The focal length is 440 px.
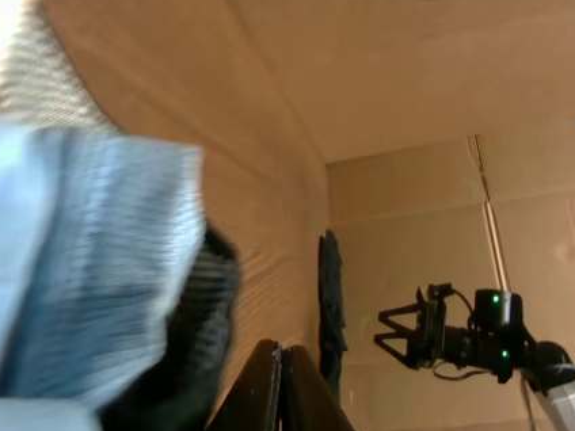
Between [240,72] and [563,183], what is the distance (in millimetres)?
1027

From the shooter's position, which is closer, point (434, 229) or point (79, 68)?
point (79, 68)

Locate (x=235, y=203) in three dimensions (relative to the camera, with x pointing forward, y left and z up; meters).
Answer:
(0.406, 0.048, 0.011)

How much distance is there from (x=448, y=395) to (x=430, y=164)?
60.2 centimetres

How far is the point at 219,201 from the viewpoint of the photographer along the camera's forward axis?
0.37 meters

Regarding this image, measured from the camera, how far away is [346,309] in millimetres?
1214

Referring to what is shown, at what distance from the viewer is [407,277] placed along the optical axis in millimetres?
1190

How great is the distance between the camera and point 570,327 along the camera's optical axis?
108.7 centimetres

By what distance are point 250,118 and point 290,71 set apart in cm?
22.2

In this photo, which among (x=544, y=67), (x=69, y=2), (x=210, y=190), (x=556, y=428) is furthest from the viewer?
(x=544, y=67)

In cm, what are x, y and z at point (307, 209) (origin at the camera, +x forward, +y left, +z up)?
(77.5, -3.4, 1.1)

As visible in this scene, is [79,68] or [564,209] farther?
[564,209]

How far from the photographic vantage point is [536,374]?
2.145 ft

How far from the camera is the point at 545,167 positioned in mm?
1144

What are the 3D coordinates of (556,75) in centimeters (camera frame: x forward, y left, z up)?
(78.3, -48.3, 25.2)

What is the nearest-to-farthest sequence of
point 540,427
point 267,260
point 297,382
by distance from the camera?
1. point 297,382
2. point 267,260
3. point 540,427

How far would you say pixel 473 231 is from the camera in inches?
45.94

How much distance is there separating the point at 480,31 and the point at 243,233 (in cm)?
42.5

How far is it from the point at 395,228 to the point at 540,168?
1.323ft

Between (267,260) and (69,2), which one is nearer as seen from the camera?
(69,2)

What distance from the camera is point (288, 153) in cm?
64.6

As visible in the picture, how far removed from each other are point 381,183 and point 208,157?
0.94 metres

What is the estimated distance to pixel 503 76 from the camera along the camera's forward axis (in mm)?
763
